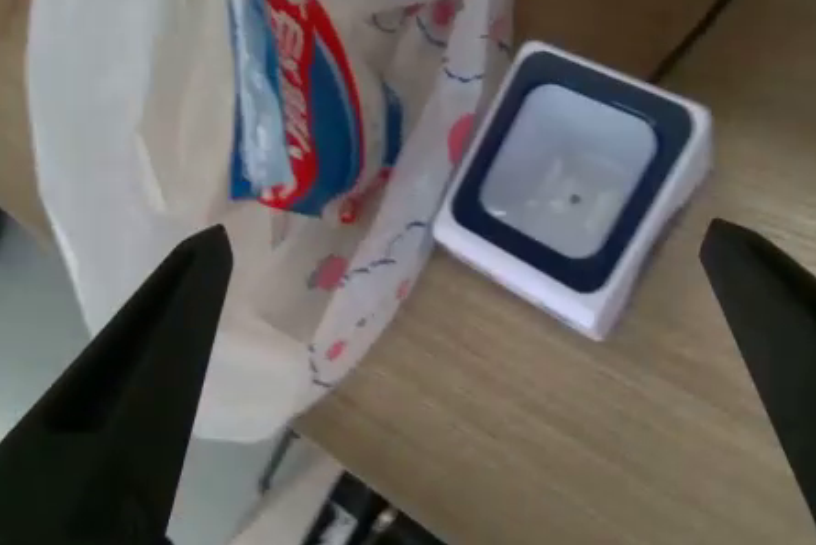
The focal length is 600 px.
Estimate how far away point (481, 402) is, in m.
0.321
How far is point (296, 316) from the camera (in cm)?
35.3
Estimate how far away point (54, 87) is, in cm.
25.6
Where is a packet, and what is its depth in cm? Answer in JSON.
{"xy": [290, 85], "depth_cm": 27.7}
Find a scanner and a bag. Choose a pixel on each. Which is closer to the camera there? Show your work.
Scanner: pixel (574, 186), depth ≈ 25.9 cm
Bag: pixel (143, 222), depth ≈ 29.5 cm
Compare the depths: 25.9 < 29.5
Closer: scanner
